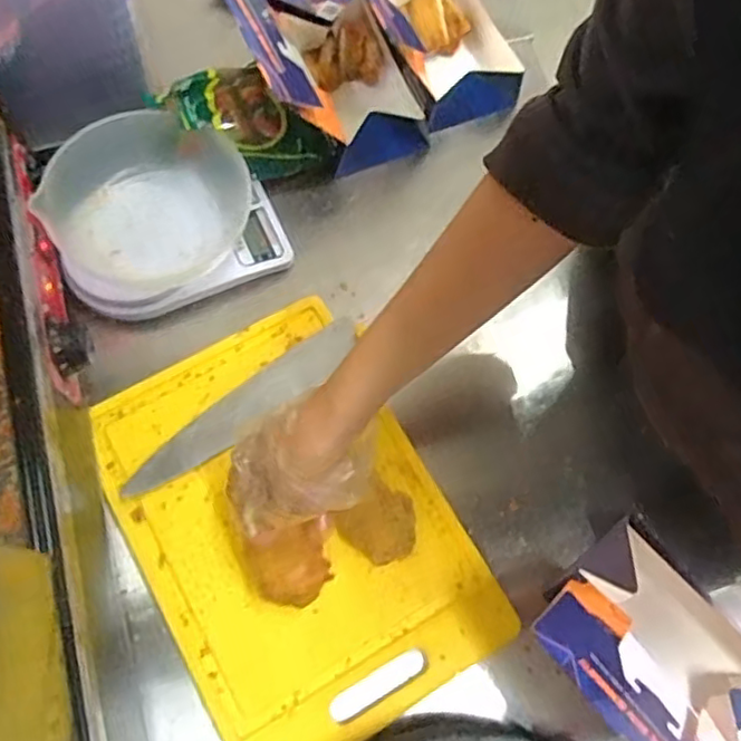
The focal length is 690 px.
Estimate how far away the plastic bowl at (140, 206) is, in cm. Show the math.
Edges: (29, 206), (251, 206)
Real span ≈ 20.3 cm
Span in the image = 251 - 29 = 222 px
Distance from the camera = focal length * real span / span in the image = 690 * 20.3 / 222 = 63.1 cm
